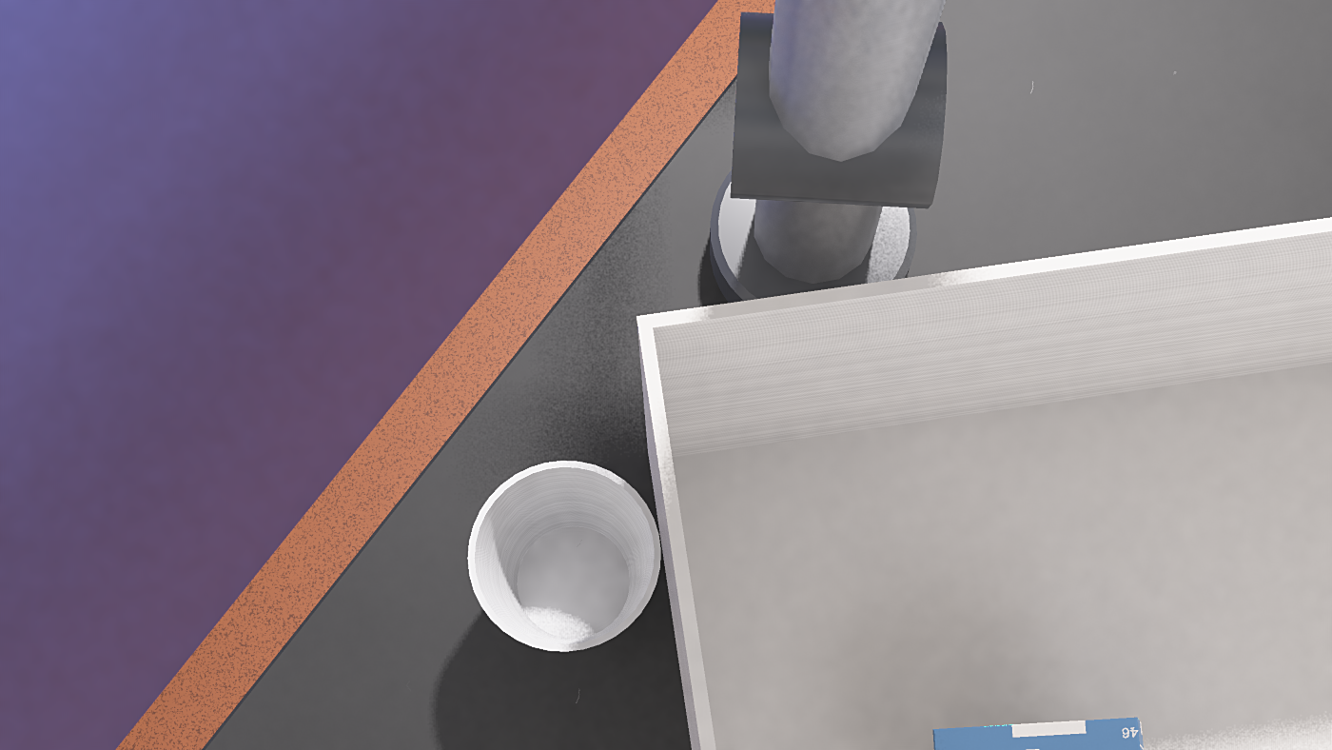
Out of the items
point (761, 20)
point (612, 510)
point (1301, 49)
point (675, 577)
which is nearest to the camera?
point (675, 577)

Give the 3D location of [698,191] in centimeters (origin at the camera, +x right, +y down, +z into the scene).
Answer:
(1.7, -9.4, 97.8)

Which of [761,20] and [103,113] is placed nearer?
[761,20]

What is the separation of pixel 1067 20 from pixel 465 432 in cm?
38.3

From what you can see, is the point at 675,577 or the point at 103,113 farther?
the point at 103,113

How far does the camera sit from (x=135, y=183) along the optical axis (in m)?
1.015

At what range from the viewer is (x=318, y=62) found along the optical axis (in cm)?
111.5

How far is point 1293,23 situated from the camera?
39.38 inches

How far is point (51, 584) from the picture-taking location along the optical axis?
1248 millimetres

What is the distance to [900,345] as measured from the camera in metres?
0.803

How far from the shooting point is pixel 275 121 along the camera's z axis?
1.114 meters

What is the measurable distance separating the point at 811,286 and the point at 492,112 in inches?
21.85

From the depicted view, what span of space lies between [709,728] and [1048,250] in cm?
38.4

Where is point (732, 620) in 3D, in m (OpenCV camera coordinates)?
(0.032, 0.118, 0.914)

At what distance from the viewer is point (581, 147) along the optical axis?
1668mm

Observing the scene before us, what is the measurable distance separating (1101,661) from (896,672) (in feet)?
0.320

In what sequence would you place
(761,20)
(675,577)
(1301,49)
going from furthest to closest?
(1301,49)
(761,20)
(675,577)

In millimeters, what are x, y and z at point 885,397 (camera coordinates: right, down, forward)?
(102, 10, 883)

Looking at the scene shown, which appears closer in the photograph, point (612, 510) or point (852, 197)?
point (852, 197)

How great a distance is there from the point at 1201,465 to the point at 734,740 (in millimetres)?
265

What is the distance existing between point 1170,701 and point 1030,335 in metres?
0.208

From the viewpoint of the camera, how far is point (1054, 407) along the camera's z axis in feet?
3.087

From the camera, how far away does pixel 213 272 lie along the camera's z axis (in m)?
1.169
